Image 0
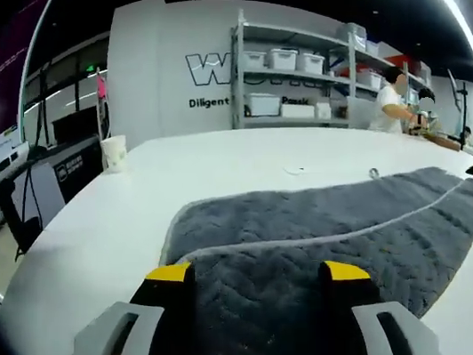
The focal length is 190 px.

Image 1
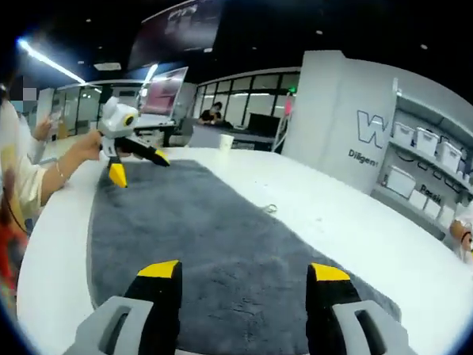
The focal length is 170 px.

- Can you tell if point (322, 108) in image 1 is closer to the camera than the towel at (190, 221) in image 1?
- nope
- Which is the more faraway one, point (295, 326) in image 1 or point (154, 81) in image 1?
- Point (154, 81) in image 1 sits farther back.
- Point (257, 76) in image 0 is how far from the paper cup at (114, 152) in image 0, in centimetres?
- I get 240.0 centimetres.
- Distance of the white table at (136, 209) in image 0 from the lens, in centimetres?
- Estimated at 24.2 centimetres.
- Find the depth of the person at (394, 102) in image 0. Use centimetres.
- Estimated at 100.7 centimetres.
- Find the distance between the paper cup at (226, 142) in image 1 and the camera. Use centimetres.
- 87.0 centimetres or so.
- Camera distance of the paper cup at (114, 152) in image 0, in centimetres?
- The depth is 39.0 centimetres.
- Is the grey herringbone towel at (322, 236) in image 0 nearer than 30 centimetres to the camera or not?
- yep
